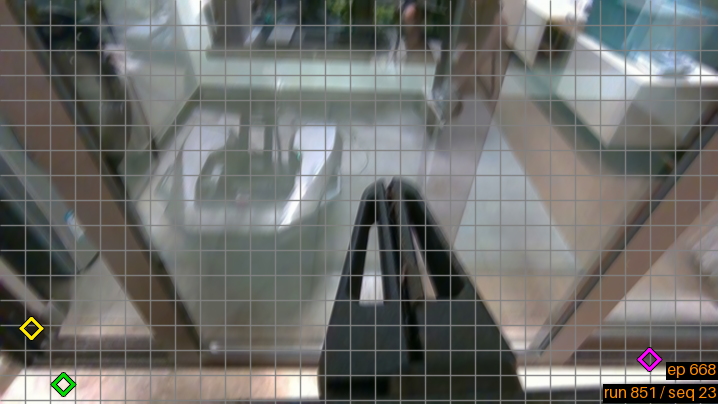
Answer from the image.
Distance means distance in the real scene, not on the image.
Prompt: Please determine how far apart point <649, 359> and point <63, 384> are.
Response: ~1552 mm

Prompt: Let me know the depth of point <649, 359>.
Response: ~964 mm

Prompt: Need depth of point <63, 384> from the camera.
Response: ~925 mm

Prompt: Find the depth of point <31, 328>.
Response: ~937 mm

